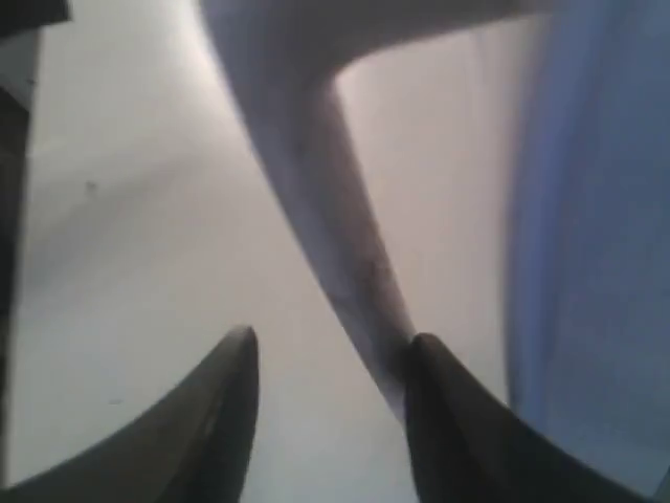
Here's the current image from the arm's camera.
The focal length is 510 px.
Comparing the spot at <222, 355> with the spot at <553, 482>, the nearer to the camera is the spot at <553, 482>.
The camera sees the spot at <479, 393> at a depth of 9.1 centimetres.
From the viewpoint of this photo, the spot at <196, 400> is 8.3 centimetres away.
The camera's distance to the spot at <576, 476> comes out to 6.8 centimetres.
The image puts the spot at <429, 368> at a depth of 9.7 centimetres.
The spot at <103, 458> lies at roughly 6.6 centimetres from the camera.
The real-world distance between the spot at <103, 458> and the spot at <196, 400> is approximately 1.8 centimetres.
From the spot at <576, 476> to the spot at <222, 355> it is 6.2 centimetres.
